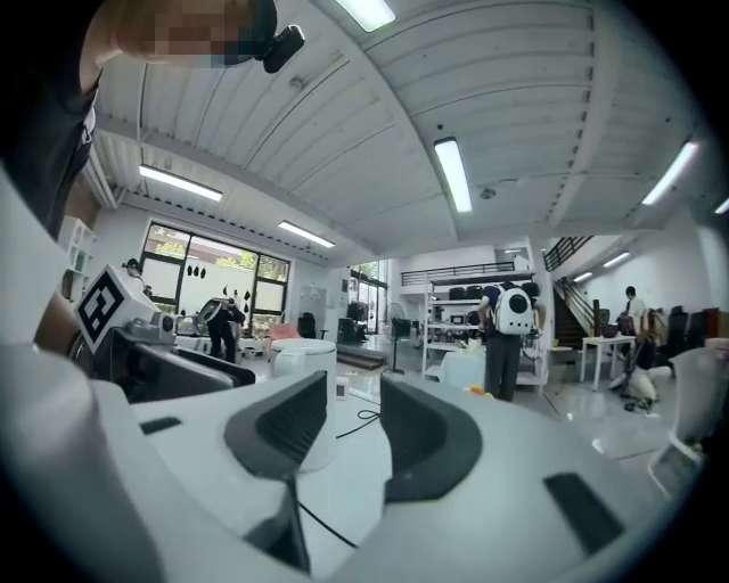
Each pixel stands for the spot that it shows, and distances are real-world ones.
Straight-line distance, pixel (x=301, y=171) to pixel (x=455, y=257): 595 cm.
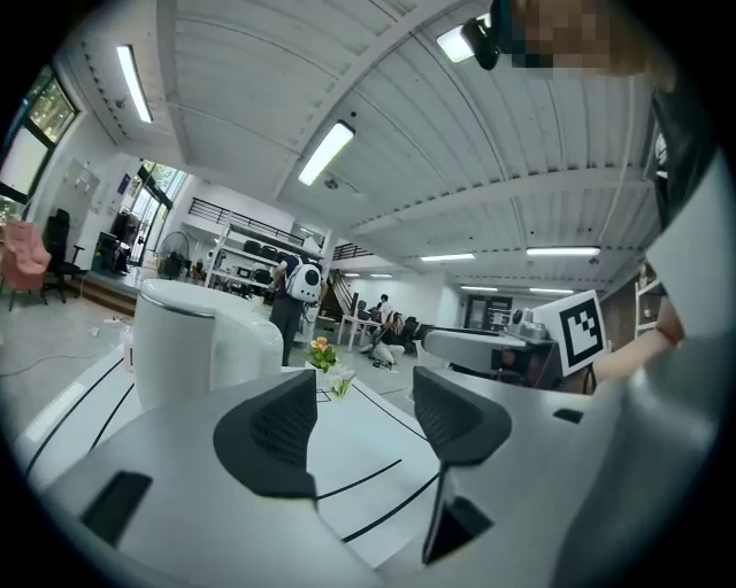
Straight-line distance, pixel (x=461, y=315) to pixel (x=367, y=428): 564 cm.
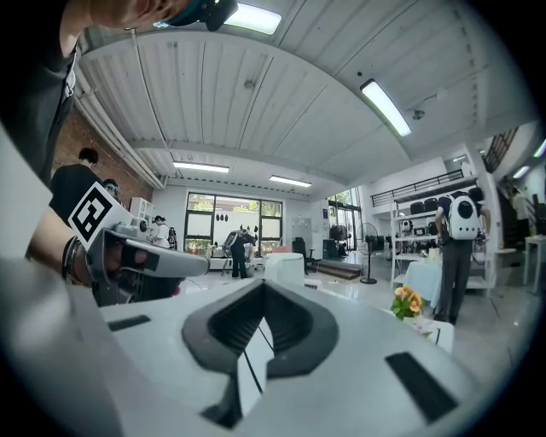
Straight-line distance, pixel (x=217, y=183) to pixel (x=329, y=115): 357 cm.
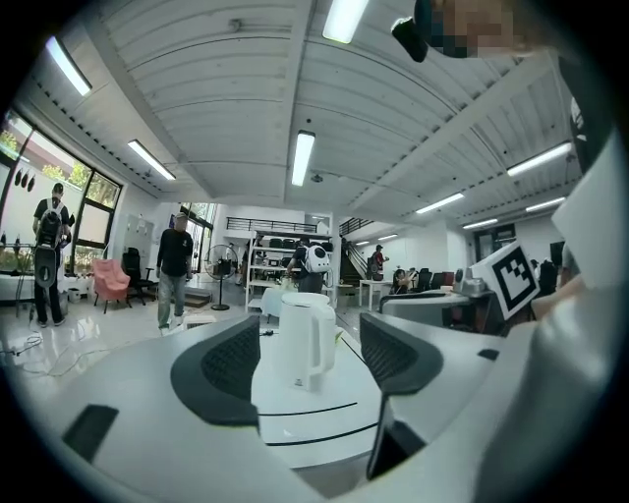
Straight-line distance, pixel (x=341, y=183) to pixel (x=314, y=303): 309 cm.
